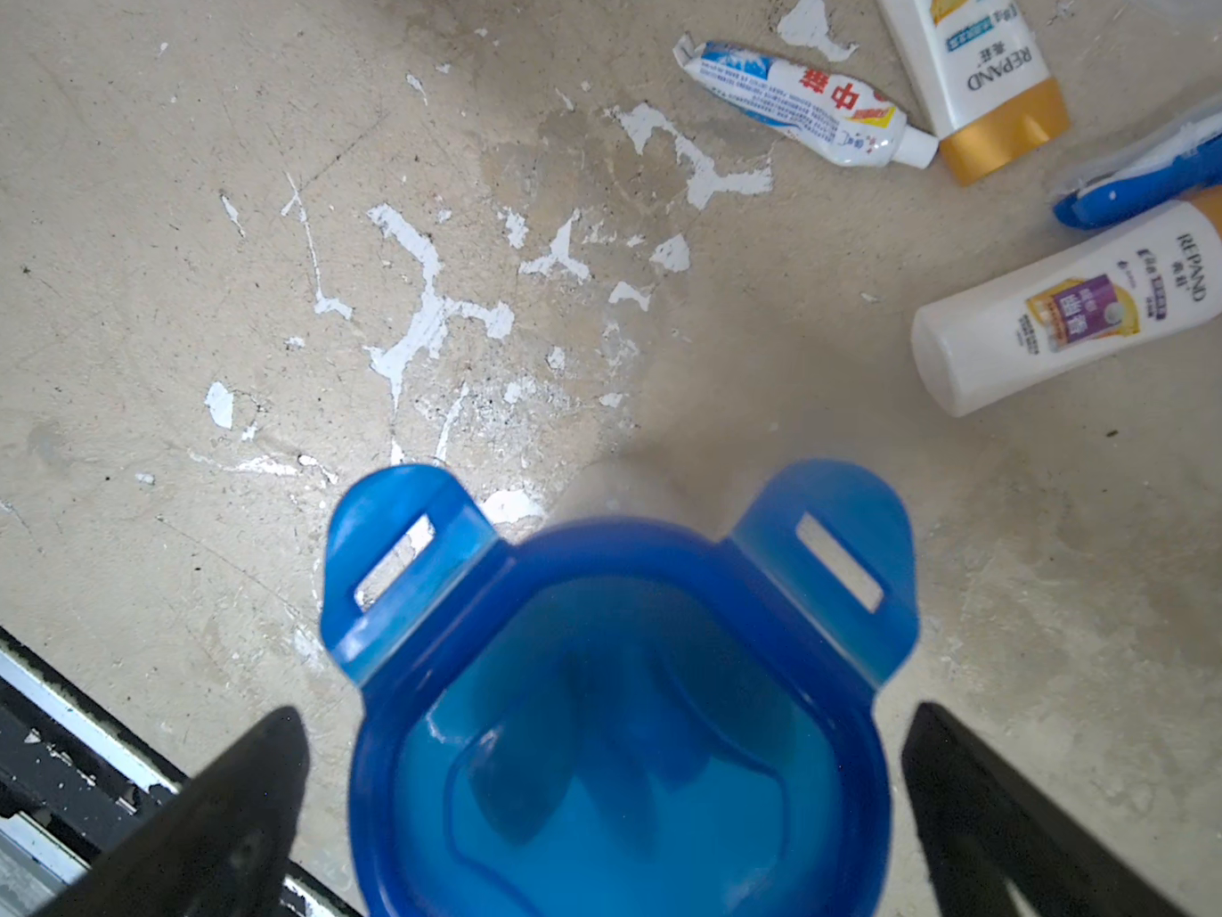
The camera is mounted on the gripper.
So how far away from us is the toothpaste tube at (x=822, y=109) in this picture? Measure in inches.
8.7 inches.

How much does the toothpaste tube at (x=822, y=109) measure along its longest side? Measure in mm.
92 millimetres.

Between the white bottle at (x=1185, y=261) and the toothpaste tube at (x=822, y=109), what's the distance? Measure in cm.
13.3 centimetres.

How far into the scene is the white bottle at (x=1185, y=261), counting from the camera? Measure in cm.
20.8 centimetres.

